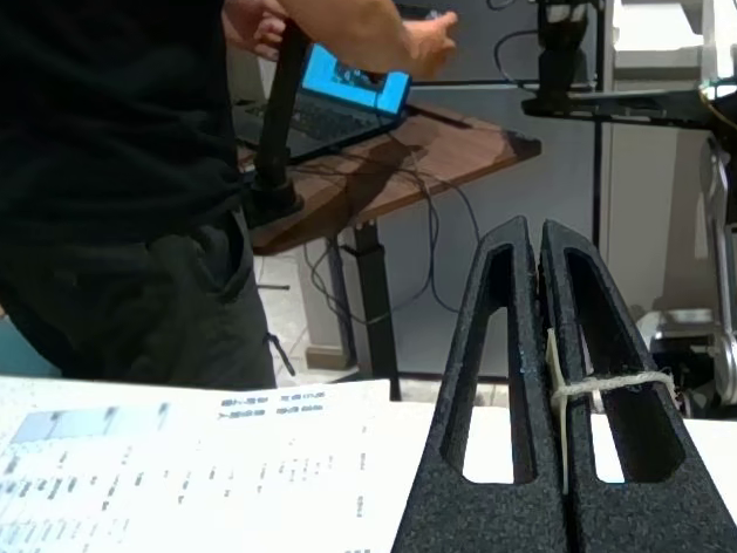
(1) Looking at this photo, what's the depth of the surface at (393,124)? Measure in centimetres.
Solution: About 135 cm
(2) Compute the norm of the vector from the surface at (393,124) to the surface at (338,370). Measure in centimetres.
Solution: About 91 cm
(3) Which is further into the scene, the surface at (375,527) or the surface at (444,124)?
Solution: The surface at (444,124)
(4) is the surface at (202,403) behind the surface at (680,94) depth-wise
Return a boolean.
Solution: False
